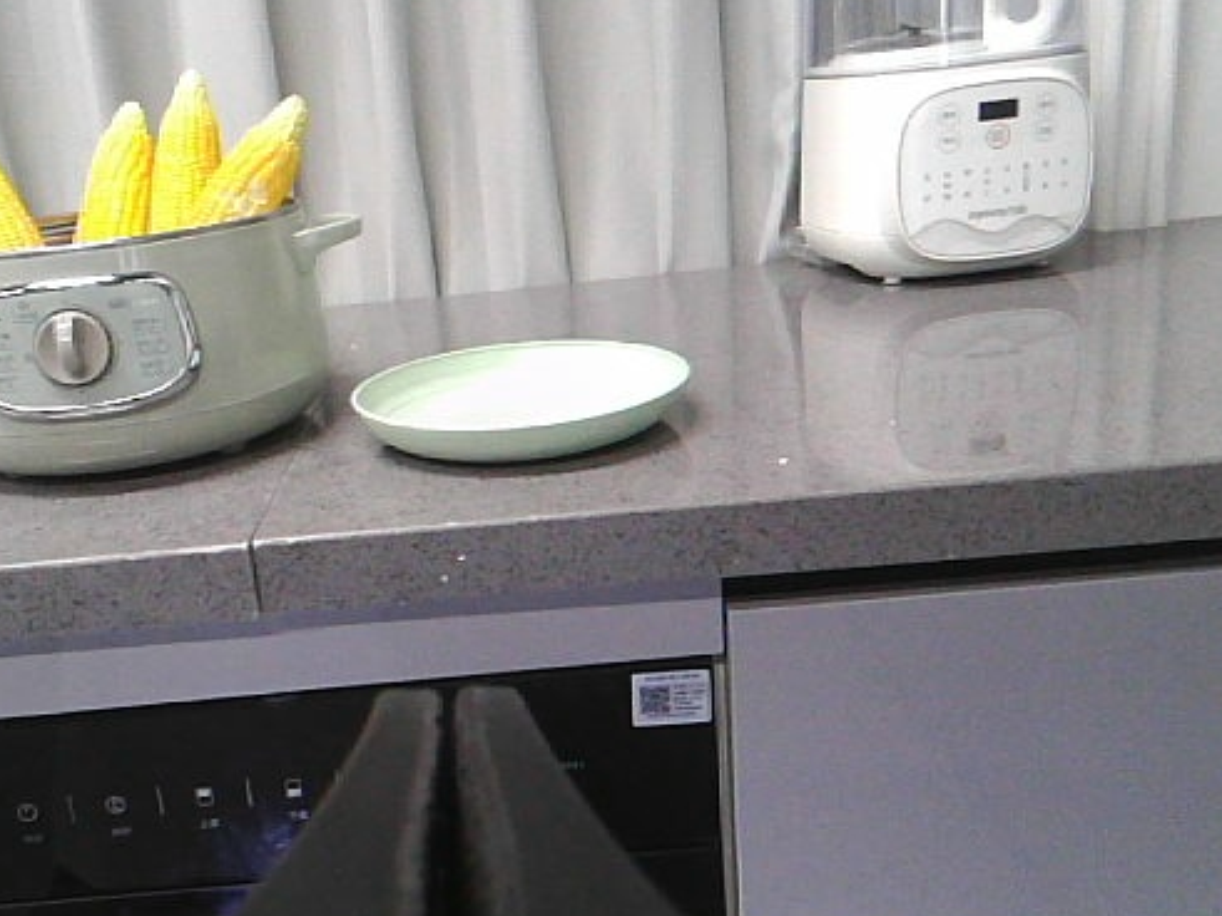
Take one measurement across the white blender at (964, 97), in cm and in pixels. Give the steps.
True size ~ 21.9 cm
Edges: (802, 97), (1086, 97)
Apparent size = 1086 - 802 = 284 px
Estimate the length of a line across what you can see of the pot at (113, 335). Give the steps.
True size ~ 12.4 cm
Edges: (107, 242), (122, 468)
Apparent size = sqrt((122 - 107)**2 + (468 - 242)**2) = 226 px
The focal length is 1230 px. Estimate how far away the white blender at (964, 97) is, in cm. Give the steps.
Depth = focal length * true size / apparent size = 1230 * 21.9 / 284 = 94.8 cm
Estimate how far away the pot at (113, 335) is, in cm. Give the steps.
Depth = focal length * true size / apparent size = 1230 * 12.4 / 226 = 67.5 cm
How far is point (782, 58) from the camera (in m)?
1.13
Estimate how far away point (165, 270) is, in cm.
66.6
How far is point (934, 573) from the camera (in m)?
0.61
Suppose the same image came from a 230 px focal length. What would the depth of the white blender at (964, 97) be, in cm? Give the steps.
Depth = focal length * true size / apparent size = 230 * 21.9 / 284 = 17.7 cm
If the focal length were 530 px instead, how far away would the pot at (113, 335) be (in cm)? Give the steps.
Depth = focal length * true size / apparent size = 530 * 12.4 / 226 = 29.1 cm
